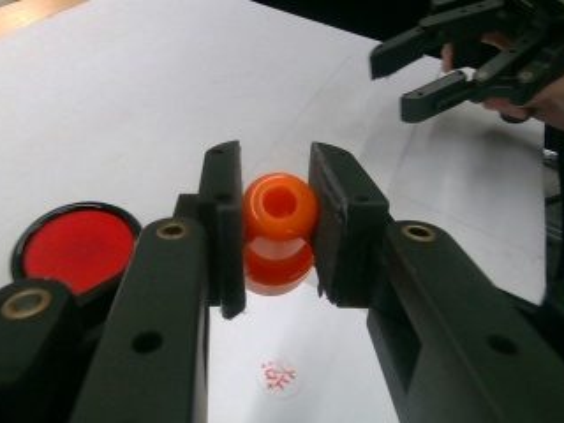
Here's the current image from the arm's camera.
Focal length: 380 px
Operator: Quick one: depth of the surface at (244, 150)?
Robot: 28.9 centimetres.
Operator: Give the depth of the small orange stamp located at (279, 230) relative to the camera.
Robot: 9.8 centimetres.
Operator: In this image, is the surface at (259, 372) over 8 centimetres away from the camera?
Robot: Yep.
Operator: Depth difference? the surface at (527, 249) vs. the surface at (228, 155).
Robot: 17.2 centimetres.
Operator: How far away does the surface at (163, 34) sit from the point where this was shot?
Robot: 39.2 centimetres.
